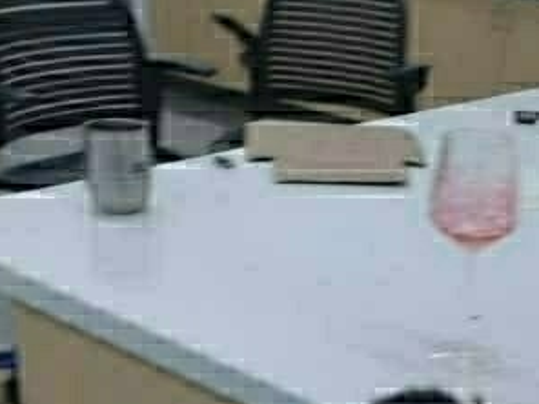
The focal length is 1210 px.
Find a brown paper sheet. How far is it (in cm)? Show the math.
Position in the image: (334, 150)
Endpoints: (246, 150), (415, 153)
Span in pixels = sqrt((415 - 246)^2 + (153 - 150)^2) = 169 px
Actual span: about 24.2 cm
Distance = focal length * actual span / span in pixels = 1210 * 24.2 / 169 = 173.3 cm
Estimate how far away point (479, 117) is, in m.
2.04
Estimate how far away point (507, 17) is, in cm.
458.7
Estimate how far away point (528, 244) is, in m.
1.44
